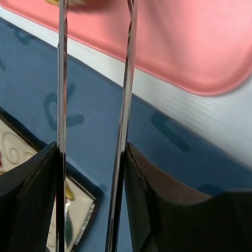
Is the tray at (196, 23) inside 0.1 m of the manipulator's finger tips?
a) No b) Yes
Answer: a
